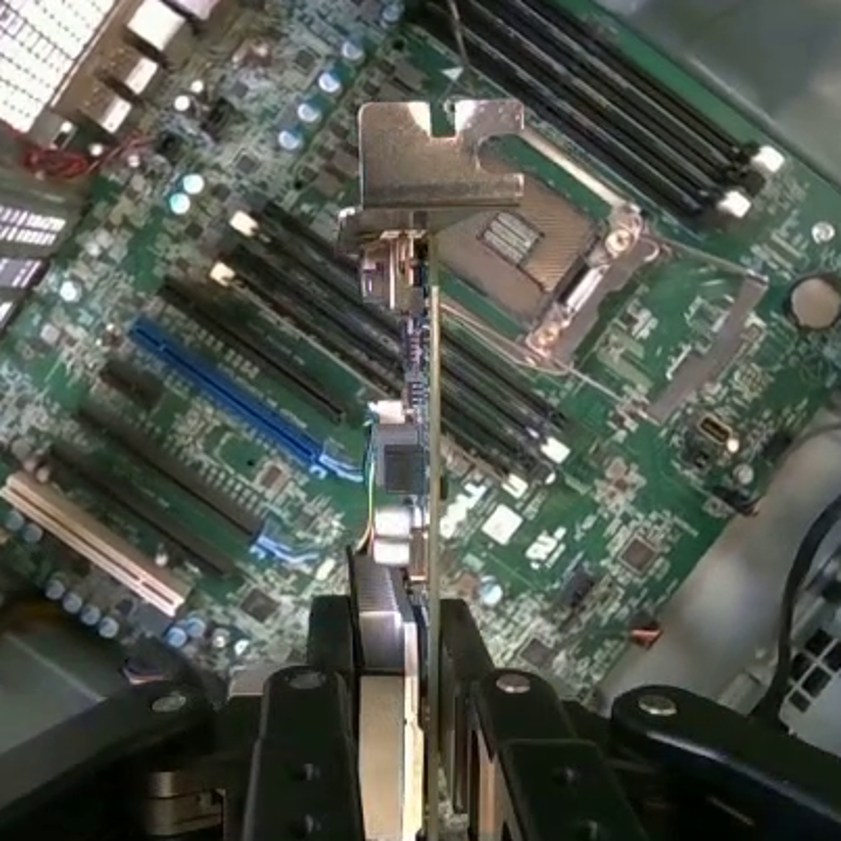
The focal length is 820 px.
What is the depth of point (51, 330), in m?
0.332
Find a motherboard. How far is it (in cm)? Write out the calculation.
Position in the image: (178, 389)
Edge pixels: (109, 151), (693, 564)
Span in the image = √((693 − 109)² + (564 − 151)²) = 715 px
Physical span ≈ 28.7 cm
Depth = focal length × physical span ÷ span in the image = 820 × 28.7 ÷ 715 = 32.9 cm
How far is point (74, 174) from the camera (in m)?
0.312
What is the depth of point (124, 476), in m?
0.336
